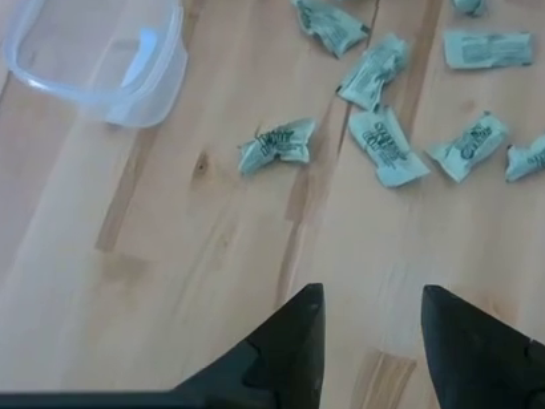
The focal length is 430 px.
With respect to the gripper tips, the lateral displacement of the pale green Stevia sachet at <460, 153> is 7 centimetres right.
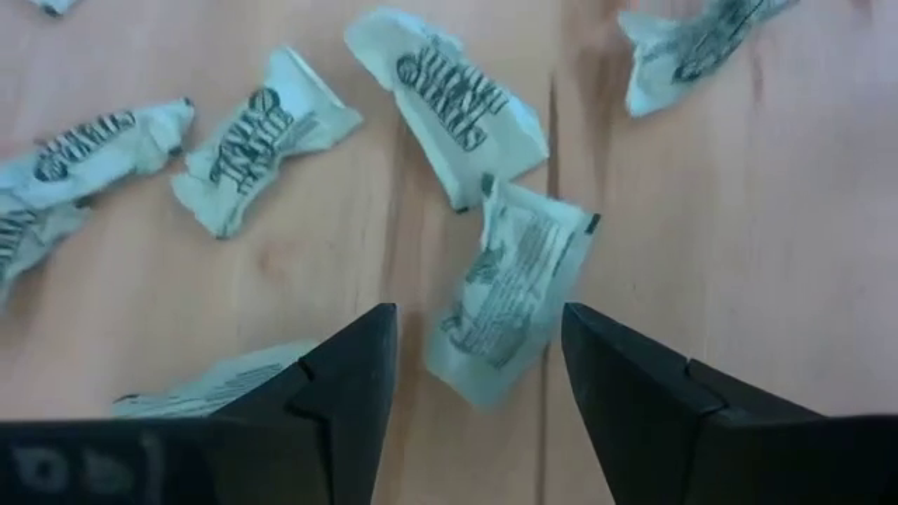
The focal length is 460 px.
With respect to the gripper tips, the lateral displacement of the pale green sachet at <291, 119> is 5 centimetres left.
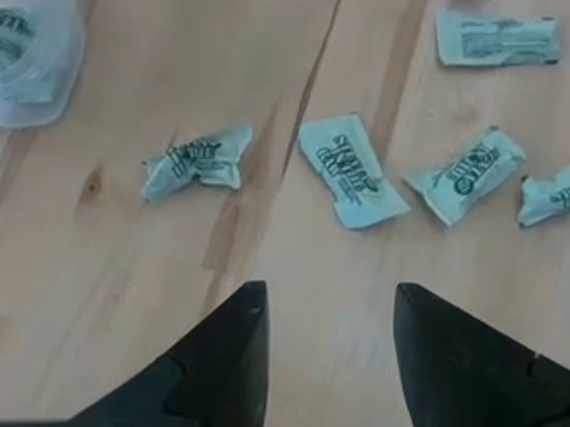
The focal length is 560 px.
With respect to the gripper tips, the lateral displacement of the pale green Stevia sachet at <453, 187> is 7 centimetres right.
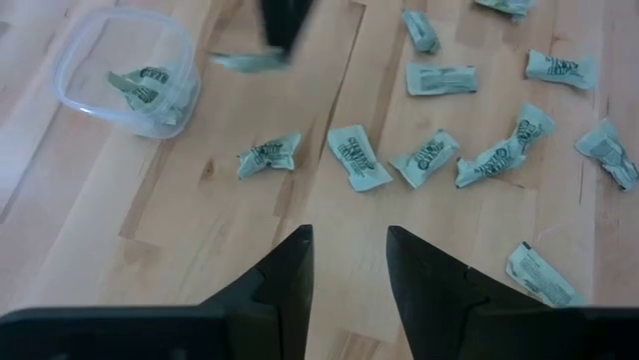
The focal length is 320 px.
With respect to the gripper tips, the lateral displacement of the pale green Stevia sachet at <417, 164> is 6 centimetres right.
